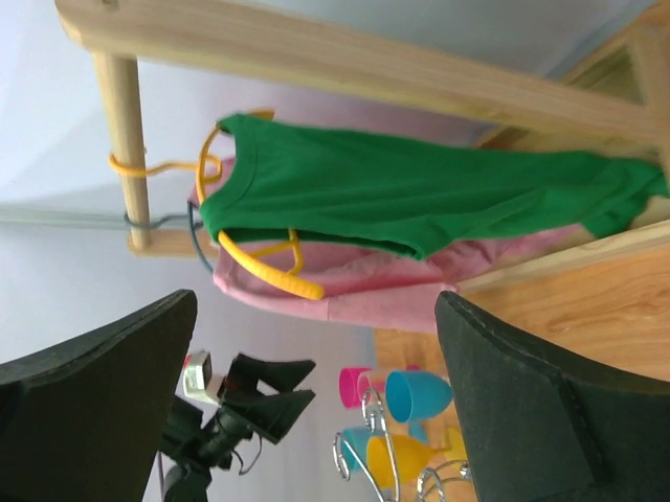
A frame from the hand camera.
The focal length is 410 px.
Checking: how far is pixel x=54, y=168 from my camera right now? A rough figure will do. 788 mm
If you measured from the camera, how much farther would pixel x=622, y=290 be than pixel x=375, y=59? A rough figure will do. 196 mm
Distance of pixel x=193, y=364 from the lens? A rough figure will do. 567 mm
Can you tell if pixel x=606, y=344 is closer to the camera than pixel x=205, y=202? Return a boolean. False
I need to know: is pixel x=462, y=77 over 200 mm from the camera? Return a boolean. True
Tell me the distance between pixel x=54, y=168 and pixel x=193, y=364. A rough figure will do. 520 mm
